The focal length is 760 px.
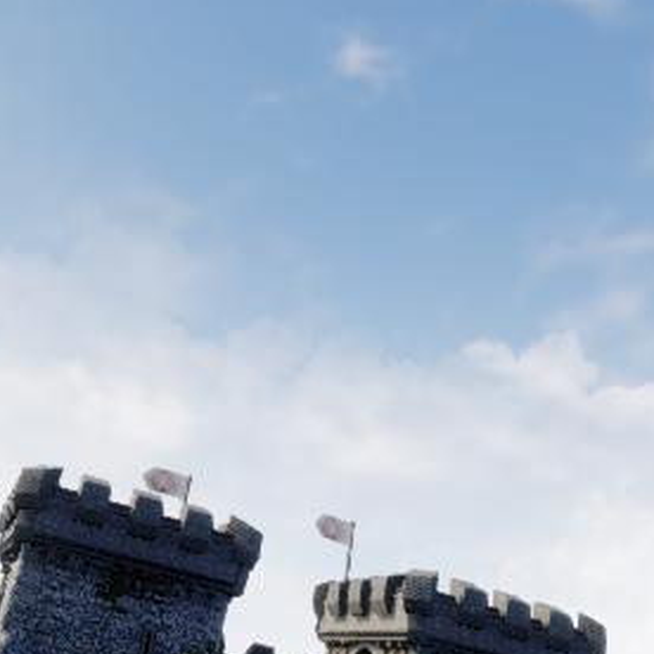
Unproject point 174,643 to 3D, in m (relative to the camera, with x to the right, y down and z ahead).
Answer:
(-7.07, 14.29, 33.32)

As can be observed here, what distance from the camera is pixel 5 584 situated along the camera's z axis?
1321 inches

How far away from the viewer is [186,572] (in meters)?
34.2

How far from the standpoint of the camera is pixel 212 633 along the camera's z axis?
34.3m

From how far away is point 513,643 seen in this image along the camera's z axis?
134ft

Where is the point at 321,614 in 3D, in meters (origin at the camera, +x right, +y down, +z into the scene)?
(-0.83, 17.70, 47.22)

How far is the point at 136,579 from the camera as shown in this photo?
33.5 m

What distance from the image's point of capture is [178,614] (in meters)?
33.9

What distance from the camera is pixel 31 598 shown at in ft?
102

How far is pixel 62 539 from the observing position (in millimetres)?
32068

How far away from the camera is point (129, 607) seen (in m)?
32.9

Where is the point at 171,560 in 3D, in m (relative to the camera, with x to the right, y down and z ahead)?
(-7.36, 10.82, 34.13)
